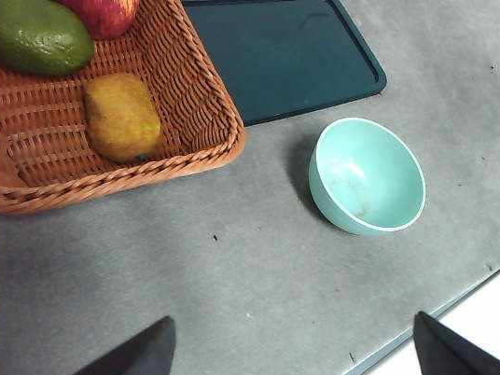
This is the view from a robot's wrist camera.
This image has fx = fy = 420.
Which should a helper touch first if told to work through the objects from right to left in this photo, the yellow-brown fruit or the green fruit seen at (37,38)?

The yellow-brown fruit.

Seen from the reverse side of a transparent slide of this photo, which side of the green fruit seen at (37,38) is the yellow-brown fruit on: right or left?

Left.

